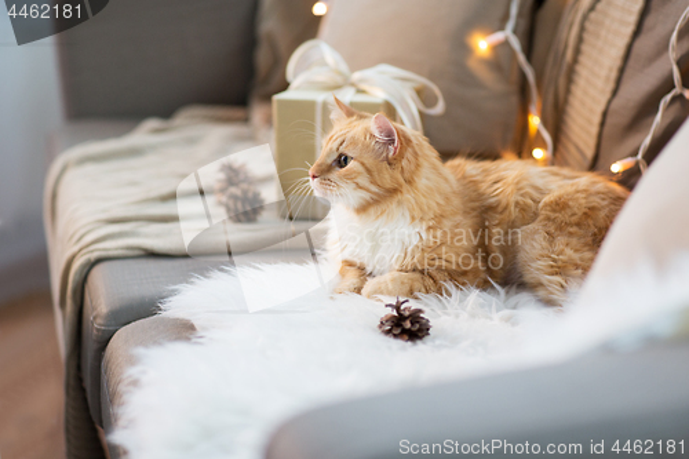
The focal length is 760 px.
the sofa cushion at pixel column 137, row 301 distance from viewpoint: 1087 millimetres
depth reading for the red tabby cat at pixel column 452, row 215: 1028 millimetres
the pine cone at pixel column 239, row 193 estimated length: 99 millimetres
